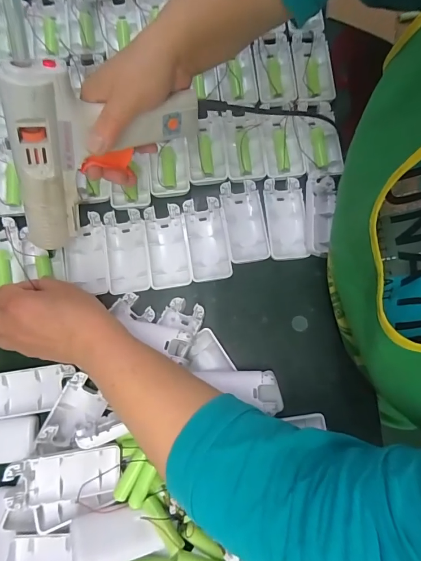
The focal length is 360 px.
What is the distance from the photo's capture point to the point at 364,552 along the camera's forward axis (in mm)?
194

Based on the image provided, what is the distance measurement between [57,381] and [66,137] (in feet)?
0.809

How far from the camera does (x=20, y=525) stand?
13.08 inches

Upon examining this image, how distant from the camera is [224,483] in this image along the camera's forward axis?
0.236 meters

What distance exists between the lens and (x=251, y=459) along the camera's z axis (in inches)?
9.48

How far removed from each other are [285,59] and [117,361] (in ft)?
1.359

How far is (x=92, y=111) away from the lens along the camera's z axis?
302 mm

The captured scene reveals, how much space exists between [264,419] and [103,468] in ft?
0.586

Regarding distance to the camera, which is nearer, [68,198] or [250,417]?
[250,417]

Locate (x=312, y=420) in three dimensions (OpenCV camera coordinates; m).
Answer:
(0.104, 0.143, 0.363)

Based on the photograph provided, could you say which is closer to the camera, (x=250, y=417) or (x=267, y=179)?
(x=250, y=417)

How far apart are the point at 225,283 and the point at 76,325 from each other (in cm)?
16.4

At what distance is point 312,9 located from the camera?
0.329m

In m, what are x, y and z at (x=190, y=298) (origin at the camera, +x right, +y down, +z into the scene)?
(-0.022, 0.020, 0.400)

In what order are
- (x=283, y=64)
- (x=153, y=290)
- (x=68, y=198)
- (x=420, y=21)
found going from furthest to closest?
(x=283, y=64) > (x=153, y=290) > (x=68, y=198) > (x=420, y=21)

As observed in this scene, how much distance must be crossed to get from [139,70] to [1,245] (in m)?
0.257

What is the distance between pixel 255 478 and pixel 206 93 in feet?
1.355

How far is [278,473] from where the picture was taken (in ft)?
0.769

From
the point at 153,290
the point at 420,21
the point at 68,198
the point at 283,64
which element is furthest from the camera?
the point at 283,64

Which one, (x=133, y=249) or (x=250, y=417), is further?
(x=133, y=249)

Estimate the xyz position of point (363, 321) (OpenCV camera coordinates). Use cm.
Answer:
(11.6, 3.1, 26.9)

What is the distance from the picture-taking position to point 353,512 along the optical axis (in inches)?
8.00

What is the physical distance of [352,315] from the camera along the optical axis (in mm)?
283
